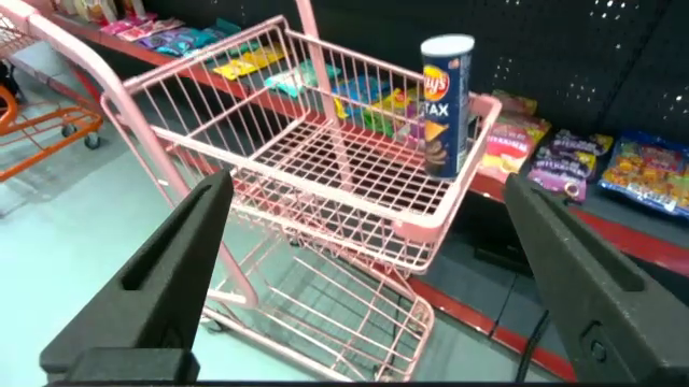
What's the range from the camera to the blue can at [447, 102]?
19 inches, roughly.
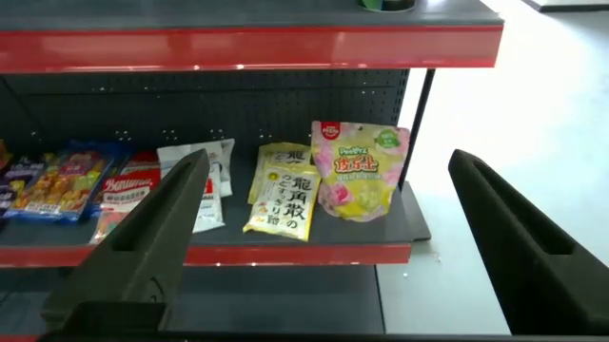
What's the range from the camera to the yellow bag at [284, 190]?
26 inches, roughly.
